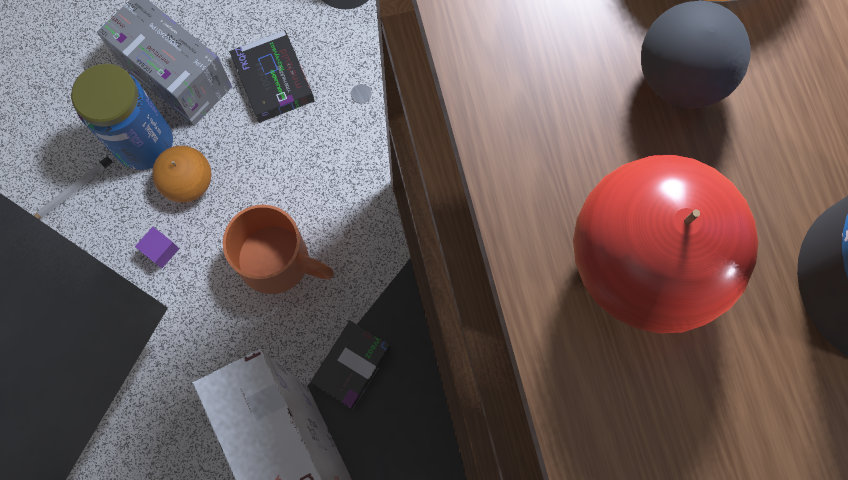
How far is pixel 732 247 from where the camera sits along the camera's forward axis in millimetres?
309

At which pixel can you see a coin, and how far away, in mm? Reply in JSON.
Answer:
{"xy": [361, 93], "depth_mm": 1010}

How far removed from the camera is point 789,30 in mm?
395

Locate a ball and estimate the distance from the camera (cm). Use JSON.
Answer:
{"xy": [695, 54], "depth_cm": 34.7}

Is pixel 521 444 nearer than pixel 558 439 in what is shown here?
No

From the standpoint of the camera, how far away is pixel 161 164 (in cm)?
93.1

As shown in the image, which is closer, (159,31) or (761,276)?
(761,276)

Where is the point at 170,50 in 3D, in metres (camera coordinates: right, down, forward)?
(-0.268, -0.200, 0.937)

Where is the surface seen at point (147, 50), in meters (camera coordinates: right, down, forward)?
(-0.292, -0.200, 0.937)

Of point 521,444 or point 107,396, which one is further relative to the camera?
point 107,396

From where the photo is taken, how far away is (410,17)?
0.604 meters

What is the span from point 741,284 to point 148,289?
75.5 centimetres

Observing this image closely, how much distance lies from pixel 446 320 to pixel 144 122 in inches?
15.21

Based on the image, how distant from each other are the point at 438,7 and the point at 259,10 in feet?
2.267

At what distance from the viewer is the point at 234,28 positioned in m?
1.031

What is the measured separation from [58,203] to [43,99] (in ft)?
0.424

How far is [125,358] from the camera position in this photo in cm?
82.4

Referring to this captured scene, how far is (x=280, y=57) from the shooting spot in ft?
3.274

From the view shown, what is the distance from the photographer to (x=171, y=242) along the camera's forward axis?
3.069 feet
